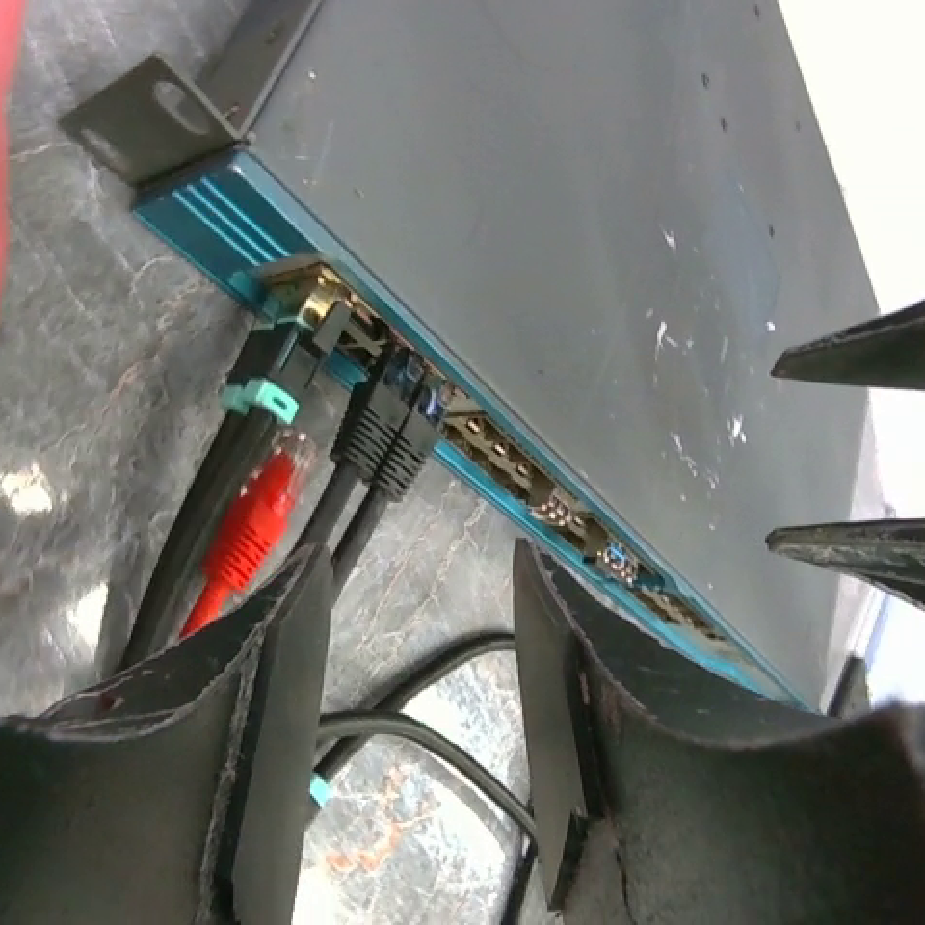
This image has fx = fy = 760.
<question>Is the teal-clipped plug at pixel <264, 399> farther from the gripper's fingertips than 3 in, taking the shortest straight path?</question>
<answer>no</answer>
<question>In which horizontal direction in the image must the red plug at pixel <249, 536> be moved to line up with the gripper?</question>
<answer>right</answer>
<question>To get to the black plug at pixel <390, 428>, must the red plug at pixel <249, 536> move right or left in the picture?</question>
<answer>right</answer>
